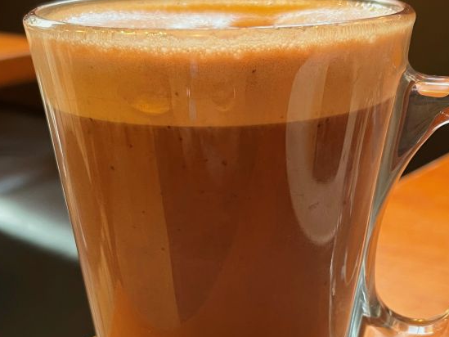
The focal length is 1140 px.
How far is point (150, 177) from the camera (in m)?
0.226
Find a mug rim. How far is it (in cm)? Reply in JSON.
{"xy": [376, 0], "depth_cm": 26.3}
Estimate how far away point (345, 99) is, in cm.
22.9
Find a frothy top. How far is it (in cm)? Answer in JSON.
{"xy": [217, 56], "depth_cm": 21.7}
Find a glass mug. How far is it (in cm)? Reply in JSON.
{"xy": [258, 222], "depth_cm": 23.1}
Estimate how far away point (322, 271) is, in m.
0.245
